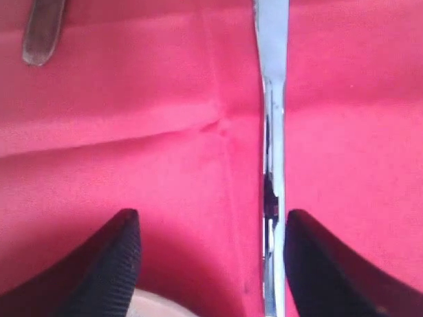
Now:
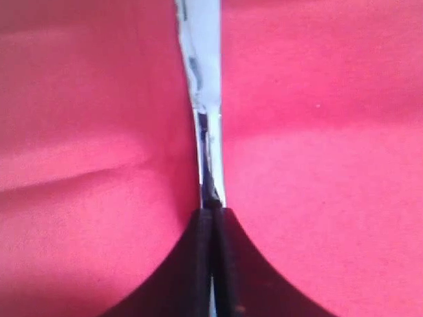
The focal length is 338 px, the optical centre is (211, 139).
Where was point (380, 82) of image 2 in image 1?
[403, 67]
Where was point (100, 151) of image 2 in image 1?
[172, 116]
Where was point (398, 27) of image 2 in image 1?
[418, 22]
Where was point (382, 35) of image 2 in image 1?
[405, 29]
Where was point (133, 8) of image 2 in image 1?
[202, 4]
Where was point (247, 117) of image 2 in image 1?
[290, 93]
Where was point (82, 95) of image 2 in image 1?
[160, 71]
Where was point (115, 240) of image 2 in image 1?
[180, 190]
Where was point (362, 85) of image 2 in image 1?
[388, 69]
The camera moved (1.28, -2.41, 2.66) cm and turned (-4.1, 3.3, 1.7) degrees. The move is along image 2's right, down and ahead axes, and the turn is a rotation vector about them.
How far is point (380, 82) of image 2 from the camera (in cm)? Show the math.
In image 1: (403, 67)
Lens distortion: small
With the camera's turn undone = (403, 67) rotated by (4.1, -3.3, -1.7) degrees = (379, 39)
Disparity in y = 39 − 82 = -43 px
Pixels from centre = 39 − 139 = -100 px
Depth = (focal length × move down − pixels from centre × move ahead) / disparity = (338 × (-2.41) − (-100) × 2.66) / (-43) = (-814.58 − (-266)) / (-43) = -548.58 / (-43) = 12.8 cm
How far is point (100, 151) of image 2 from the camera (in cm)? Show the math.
In image 1: (172, 116)
Lens distortion: small
With the camera's turn undone = (172, 116) rotated by (4.1, -3.3, -1.7) degrees = (151, 93)
Disparity in y = 93 − 151 = -58 px
Pixels from centre = 93 − 139 = -46 px
Depth = (focal length × move down − pixels from centre × move ahead) / disparity = (338 × (-2.41) − (-46) × 2.66) / (-58) = (-814.58 − (-122.36)) / (-58) = -692.22 / (-58) = 11.9 cm
